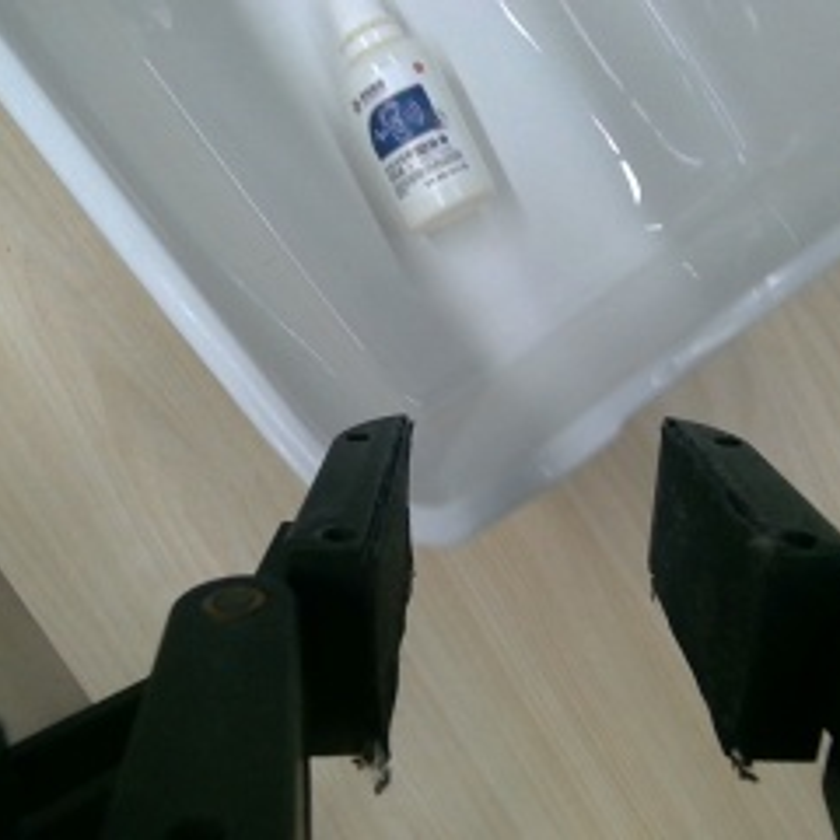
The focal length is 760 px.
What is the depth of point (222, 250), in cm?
25.8
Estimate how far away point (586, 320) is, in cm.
26.3
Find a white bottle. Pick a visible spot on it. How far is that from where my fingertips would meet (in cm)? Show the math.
Where the fingertips would meet: pixel (517, 464), depth: about 11.2 cm
White bottle: pixel (414, 138), depth: about 24.1 cm
Ahead = object depth - fingertip depth = 24.1 - 11.2 = 12.9 cm
Right of the fingertips: about -2.2 cm
Down from the fingertips: about -9.6 cm
Straight-line distance = sqrt(ahead^2 + right^2 + down^2) = sqrt(12.9^2 + (-2.2)^2 + (-9.6)^2) = 16.2 cm
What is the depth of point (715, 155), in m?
0.27
